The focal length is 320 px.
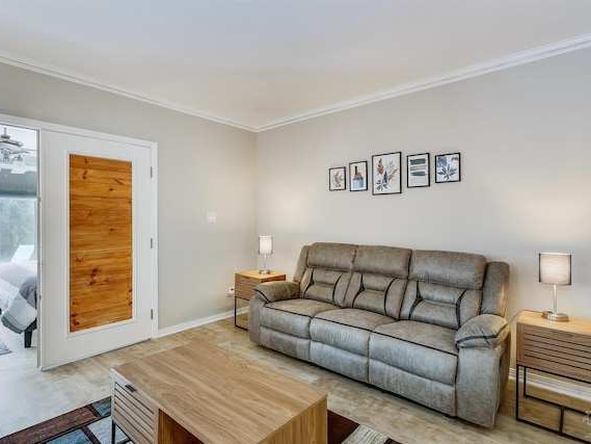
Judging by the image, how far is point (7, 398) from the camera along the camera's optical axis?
246 centimetres

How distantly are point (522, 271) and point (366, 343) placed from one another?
143 cm

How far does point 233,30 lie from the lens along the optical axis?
2337mm

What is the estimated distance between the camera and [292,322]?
2.96 metres

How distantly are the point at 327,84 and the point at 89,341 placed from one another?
3.42 meters

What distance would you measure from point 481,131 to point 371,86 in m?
1.15

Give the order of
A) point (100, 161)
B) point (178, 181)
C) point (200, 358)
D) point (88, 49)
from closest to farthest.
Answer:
point (200, 358) < point (88, 49) < point (100, 161) < point (178, 181)

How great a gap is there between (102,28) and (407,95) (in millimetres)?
2657

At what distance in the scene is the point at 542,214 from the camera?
2.49 metres

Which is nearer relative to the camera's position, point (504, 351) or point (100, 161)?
point (504, 351)

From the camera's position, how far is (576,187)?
2.35 m

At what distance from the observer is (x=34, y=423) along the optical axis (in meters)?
2.17

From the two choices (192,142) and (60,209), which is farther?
(192,142)

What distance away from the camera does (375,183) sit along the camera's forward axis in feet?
11.5

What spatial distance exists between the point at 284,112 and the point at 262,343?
9.05 feet

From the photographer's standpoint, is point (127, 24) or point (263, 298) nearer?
point (127, 24)

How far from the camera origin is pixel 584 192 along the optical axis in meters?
2.32

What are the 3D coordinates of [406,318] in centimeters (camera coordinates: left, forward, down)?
(-95, 274, 83)

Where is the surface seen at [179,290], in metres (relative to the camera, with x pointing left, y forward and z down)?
(1.38, 3.91, 0.81)

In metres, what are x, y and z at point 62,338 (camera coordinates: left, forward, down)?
(2.10, 3.02, 1.05)

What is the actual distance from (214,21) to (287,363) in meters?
2.83

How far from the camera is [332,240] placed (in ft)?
12.8

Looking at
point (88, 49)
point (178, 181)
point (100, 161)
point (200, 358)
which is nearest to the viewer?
point (200, 358)
